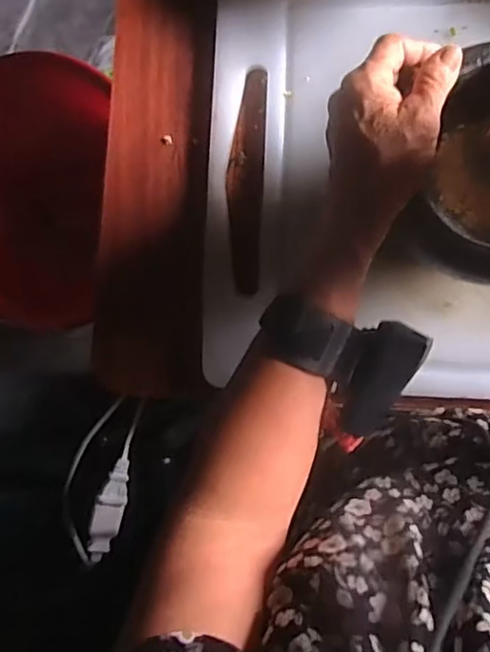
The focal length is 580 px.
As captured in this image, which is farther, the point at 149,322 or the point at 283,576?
the point at 149,322

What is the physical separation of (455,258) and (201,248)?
198 mm

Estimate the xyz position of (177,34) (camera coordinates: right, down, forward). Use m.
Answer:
(-0.056, -0.245, 0.470)

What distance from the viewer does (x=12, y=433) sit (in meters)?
0.692

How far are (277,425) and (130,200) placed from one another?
0.238 metres

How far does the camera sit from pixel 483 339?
439 millimetres

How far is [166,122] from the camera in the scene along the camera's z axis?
1.549ft

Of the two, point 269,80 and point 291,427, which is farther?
point 269,80

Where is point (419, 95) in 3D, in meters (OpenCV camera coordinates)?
(0.099, -0.131, 0.314)

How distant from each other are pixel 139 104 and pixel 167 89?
0.087 ft

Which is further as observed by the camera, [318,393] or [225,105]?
[225,105]

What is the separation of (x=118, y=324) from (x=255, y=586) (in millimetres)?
225

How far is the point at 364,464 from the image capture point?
0.405 metres

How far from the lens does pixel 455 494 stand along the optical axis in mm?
352

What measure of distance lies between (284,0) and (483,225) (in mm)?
246

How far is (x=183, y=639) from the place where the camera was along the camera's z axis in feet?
0.907

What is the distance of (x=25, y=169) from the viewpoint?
0.739 m

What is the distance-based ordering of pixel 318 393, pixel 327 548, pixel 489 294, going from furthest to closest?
pixel 489 294 > pixel 318 393 > pixel 327 548

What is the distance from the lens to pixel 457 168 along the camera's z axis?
14.77 inches

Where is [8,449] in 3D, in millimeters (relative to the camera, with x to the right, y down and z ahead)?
(-262, 133, 687)

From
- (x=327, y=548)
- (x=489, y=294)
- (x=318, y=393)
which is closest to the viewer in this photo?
(x=327, y=548)

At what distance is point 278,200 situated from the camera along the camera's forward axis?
17.90 inches
